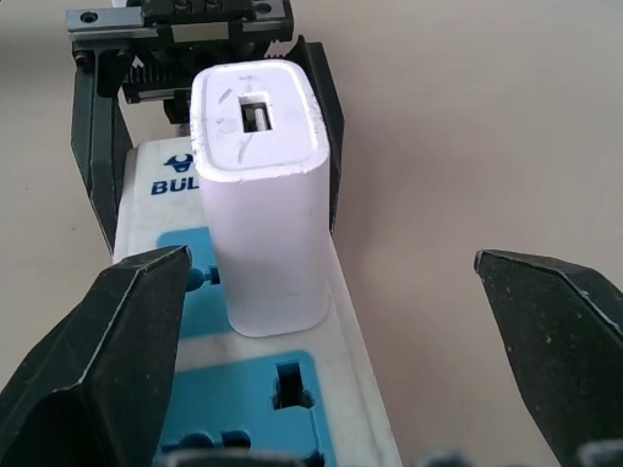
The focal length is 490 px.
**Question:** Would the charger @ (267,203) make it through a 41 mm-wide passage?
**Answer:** yep

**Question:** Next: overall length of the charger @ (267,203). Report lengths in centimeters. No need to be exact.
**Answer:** 6 cm

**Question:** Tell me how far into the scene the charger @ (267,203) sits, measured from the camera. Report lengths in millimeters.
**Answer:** 89 mm

